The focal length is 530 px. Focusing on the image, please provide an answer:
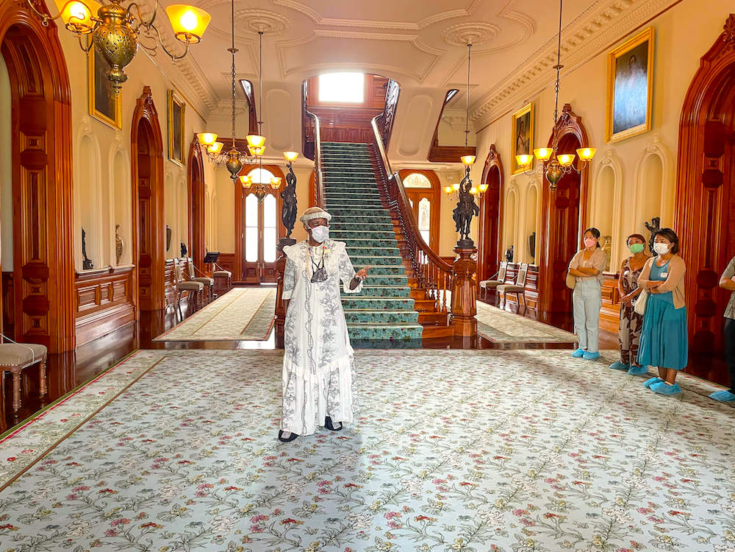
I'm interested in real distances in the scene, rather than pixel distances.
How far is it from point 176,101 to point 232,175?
14.4 feet

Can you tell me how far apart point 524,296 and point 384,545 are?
10.6 m

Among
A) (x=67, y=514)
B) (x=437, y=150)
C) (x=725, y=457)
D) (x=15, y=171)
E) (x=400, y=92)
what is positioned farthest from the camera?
(x=437, y=150)

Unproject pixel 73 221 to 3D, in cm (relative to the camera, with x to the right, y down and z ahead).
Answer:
(-393, -72, 705)

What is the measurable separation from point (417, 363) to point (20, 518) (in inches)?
178

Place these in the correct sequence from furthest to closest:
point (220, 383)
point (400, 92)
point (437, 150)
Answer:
point (437, 150) → point (400, 92) → point (220, 383)

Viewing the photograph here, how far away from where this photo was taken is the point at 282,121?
15.1 meters

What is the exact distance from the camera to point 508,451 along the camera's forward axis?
3.80 metres

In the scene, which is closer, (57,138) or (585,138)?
(57,138)

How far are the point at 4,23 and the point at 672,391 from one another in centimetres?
777

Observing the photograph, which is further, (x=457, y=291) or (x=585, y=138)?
(x=585, y=138)

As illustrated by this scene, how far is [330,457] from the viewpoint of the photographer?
3645 millimetres

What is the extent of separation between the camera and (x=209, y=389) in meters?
5.30

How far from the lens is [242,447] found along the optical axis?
3801 mm

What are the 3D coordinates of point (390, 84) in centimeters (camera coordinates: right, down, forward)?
(69, -570, 1571)

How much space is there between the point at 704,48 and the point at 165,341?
8.64 metres

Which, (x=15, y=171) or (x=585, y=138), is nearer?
(x=15, y=171)

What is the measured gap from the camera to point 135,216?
9688 millimetres

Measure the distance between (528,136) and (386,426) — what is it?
1036 centimetres

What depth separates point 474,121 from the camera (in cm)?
1695

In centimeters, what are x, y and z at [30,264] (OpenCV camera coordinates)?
(-427, -14, 668)

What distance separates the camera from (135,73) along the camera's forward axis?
9492 mm

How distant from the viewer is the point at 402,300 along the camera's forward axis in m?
9.16
